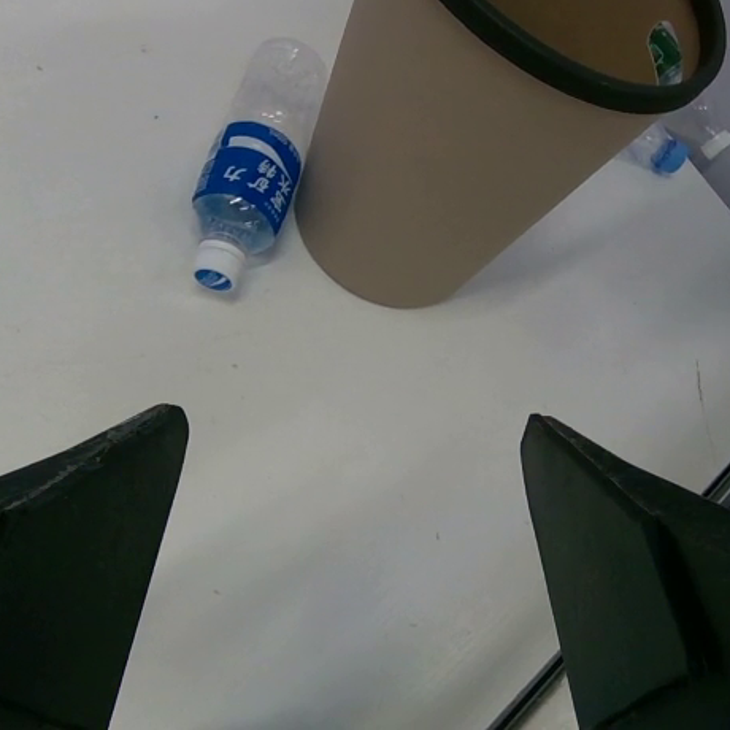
In inches, what are the coordinates of the bottle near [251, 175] in a camera-aligned frame (x right, y up, z forward) whose origin is the gripper's fingertip point?
(-3.1, 5.4, 10.5)

